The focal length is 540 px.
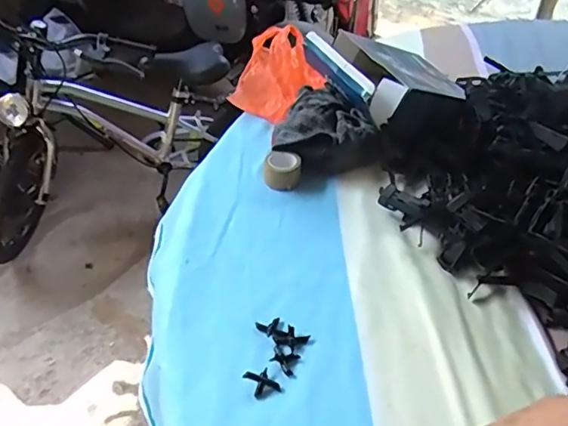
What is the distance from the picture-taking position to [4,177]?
1416mm

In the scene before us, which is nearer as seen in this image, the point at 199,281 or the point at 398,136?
the point at 199,281

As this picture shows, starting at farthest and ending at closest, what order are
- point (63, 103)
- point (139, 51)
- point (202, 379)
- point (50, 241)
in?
1. point (50, 241)
2. point (63, 103)
3. point (139, 51)
4. point (202, 379)

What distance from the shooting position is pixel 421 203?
1.660 ft

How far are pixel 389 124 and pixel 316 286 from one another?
0.200m

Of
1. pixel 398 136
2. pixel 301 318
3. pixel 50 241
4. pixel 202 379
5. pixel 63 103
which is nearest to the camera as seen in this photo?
pixel 202 379

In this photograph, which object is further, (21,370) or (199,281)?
(21,370)

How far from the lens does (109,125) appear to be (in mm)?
1577

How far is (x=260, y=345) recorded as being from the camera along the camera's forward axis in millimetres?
410

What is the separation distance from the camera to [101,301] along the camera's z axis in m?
1.546

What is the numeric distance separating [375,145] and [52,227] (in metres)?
1.539

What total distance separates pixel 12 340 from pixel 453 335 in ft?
4.474

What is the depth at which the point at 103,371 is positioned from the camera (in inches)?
53.35

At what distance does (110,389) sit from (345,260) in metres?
1.045

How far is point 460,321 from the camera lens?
17.09 inches

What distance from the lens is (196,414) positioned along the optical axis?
37.2cm

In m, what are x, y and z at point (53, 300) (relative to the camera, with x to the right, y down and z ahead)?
(-0.660, 0.250, 1.554)

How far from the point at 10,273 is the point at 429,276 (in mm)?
1521

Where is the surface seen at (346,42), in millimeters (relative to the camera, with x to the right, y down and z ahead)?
(74, -202, 643)

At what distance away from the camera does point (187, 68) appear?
143.9 centimetres

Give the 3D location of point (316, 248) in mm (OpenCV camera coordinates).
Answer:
(29, 33, 493)

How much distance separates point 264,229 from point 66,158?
5.963ft

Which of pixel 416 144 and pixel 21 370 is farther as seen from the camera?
pixel 21 370
